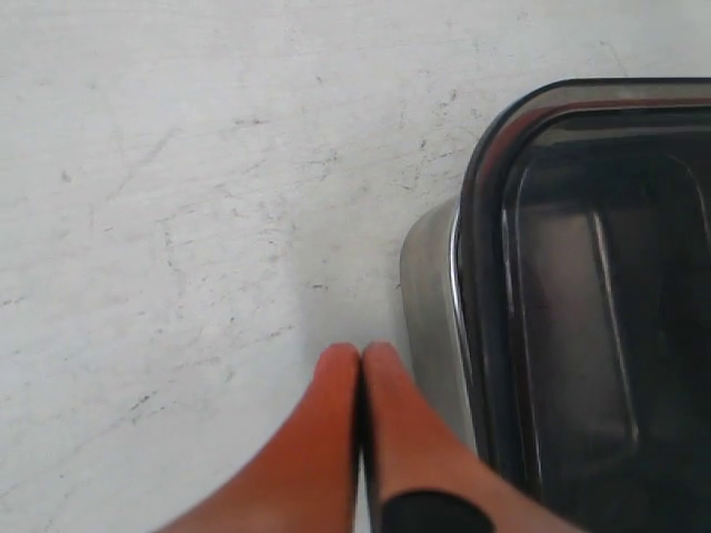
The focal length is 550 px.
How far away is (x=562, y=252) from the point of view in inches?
9.80

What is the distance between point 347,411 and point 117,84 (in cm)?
15.5

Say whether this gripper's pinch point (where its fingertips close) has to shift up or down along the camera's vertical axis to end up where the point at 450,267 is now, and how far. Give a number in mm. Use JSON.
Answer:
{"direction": "up", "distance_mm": 24}

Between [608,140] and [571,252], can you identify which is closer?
[608,140]

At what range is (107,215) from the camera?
0.186 metres

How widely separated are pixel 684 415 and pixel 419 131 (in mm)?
166

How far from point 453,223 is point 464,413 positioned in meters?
0.057

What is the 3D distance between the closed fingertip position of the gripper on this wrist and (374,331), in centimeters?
9.6

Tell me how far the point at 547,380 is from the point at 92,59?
0.217m

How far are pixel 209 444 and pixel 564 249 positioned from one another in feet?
0.560

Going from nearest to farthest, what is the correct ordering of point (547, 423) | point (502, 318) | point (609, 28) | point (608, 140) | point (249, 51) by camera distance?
point (502, 318), point (608, 140), point (249, 51), point (547, 423), point (609, 28)

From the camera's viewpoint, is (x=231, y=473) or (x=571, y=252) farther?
(x=571, y=252)

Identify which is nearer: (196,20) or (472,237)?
(472,237)

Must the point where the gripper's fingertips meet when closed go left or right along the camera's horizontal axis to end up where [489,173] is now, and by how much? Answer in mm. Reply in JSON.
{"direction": "right", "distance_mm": 39}

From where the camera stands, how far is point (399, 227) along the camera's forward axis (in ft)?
0.736

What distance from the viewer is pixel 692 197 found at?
0.730ft

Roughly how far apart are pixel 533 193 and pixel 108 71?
0.173 meters

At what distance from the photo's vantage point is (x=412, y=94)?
9.20 inches

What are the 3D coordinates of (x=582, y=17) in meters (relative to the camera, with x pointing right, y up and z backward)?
(0.113, 0.111, -0.273)

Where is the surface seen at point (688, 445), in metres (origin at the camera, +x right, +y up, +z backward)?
(0.141, -0.087, -0.234)

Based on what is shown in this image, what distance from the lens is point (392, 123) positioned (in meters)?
0.229

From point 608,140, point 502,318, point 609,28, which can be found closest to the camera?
point 502,318

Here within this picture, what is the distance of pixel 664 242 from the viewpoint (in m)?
0.235

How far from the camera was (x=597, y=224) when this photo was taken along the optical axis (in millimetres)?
254

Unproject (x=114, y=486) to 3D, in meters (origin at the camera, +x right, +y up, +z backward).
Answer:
(-0.077, -0.079, -0.178)

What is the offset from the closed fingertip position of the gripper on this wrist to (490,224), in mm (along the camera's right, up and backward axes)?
(39, 37, -43)

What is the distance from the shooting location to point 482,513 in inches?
2.41
